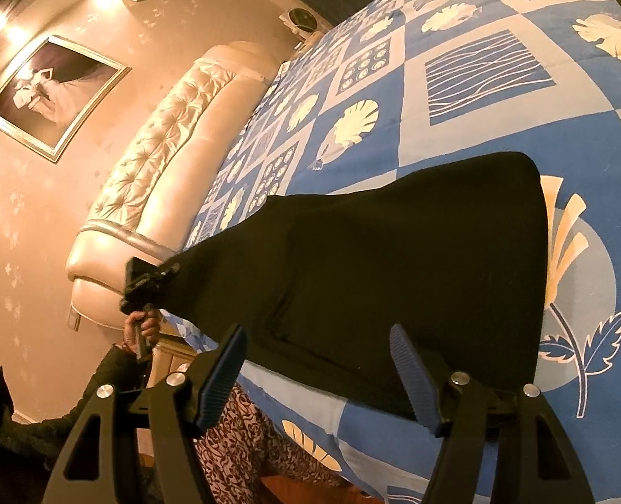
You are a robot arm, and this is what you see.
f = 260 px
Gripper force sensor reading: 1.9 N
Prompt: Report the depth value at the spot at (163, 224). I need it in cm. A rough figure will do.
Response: 109 centimeters

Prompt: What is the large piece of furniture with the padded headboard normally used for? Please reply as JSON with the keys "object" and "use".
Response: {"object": "bed", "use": "sleeping and resting"}

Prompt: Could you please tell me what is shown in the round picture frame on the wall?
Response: The frame is rectangular, not round.

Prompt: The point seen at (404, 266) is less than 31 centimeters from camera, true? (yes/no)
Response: Yes

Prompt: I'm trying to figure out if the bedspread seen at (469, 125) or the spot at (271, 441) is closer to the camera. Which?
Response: The bedspread seen at (469, 125)

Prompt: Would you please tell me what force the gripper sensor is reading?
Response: 1.9 N

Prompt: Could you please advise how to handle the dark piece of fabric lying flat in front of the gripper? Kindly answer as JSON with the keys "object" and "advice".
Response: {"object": "dark fabric item", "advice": "Pinch it gently near an edge, lift slowly, and avoid catching the cover underneath."}

